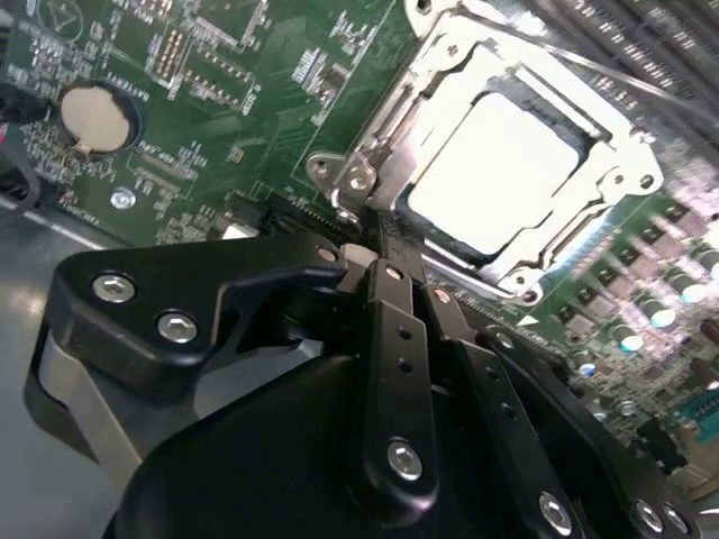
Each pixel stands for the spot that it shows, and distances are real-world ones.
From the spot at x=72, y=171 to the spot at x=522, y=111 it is 5.8 inches.
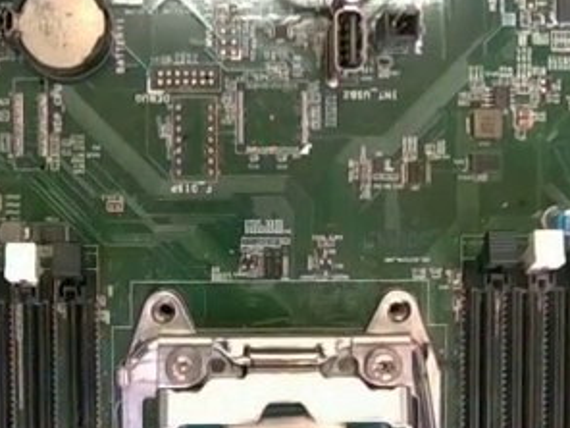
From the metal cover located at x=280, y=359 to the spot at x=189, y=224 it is 1.5 inches.
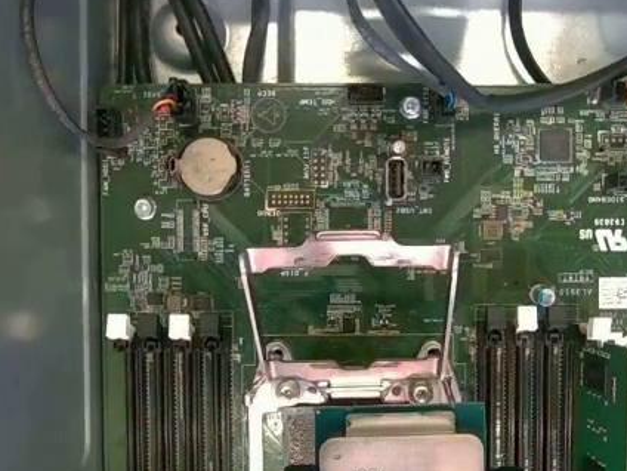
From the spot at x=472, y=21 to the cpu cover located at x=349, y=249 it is 3.9 inches.
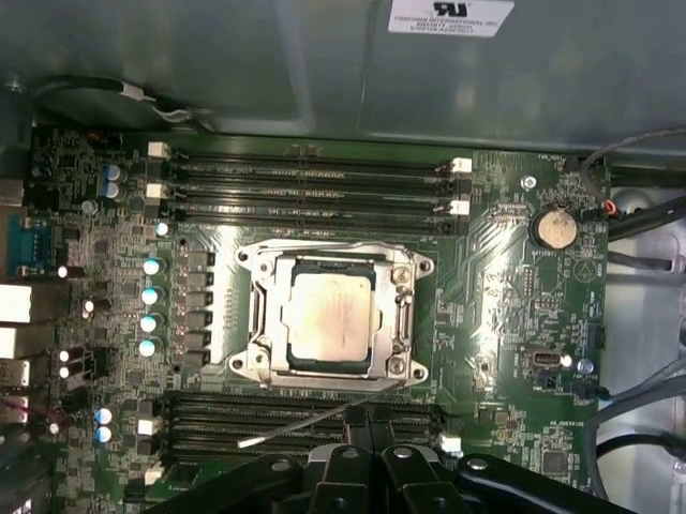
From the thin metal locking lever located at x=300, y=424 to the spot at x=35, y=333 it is 5.4 inches.
